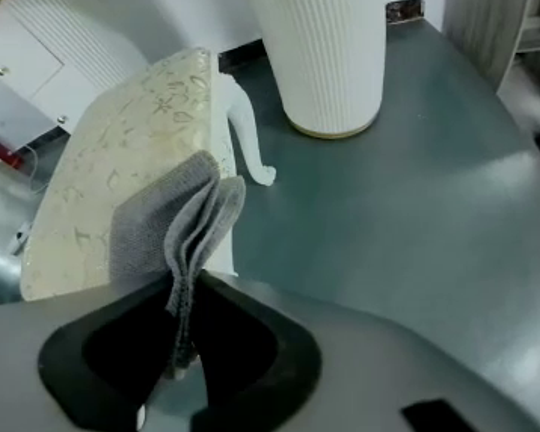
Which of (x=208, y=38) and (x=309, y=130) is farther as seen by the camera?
(x=208, y=38)

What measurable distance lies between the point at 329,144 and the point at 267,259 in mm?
346

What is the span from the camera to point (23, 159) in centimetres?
118.9

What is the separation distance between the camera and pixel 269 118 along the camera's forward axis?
2.334 feet

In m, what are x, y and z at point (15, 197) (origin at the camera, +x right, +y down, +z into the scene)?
(-1.815, -0.006, 1.006)

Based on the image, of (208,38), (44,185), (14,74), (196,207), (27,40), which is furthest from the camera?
(44,185)

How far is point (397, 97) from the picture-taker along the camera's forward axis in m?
0.629

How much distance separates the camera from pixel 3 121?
0.820 meters

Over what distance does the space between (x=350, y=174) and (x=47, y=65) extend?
2.702ft

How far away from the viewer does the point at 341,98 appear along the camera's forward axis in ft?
1.650

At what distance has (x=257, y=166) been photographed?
54.2cm

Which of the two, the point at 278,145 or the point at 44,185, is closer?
the point at 278,145

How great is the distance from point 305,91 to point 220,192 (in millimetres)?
487

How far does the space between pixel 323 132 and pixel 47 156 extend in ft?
5.795

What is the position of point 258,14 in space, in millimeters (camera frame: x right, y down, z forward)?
(8, -392, 350)

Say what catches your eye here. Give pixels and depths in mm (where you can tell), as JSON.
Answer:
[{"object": "grey cloth", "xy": [184, 213], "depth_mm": 106}, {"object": "cushioned seat", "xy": [118, 159]}]

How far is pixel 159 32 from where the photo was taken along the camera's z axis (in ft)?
2.058

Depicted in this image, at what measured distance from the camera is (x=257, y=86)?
774 millimetres
